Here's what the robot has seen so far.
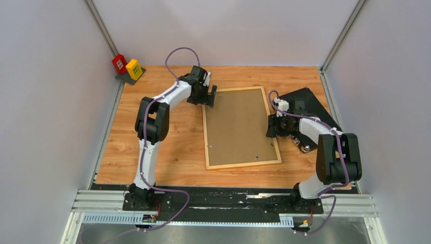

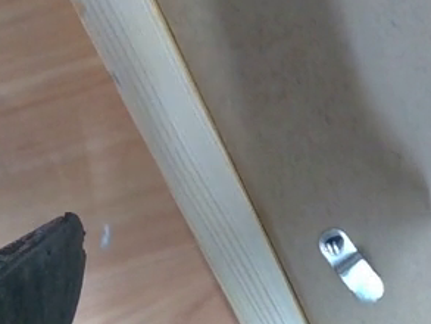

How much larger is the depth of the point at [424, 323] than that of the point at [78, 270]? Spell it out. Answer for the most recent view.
three centimetres
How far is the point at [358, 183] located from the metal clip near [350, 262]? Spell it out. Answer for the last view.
two centimetres
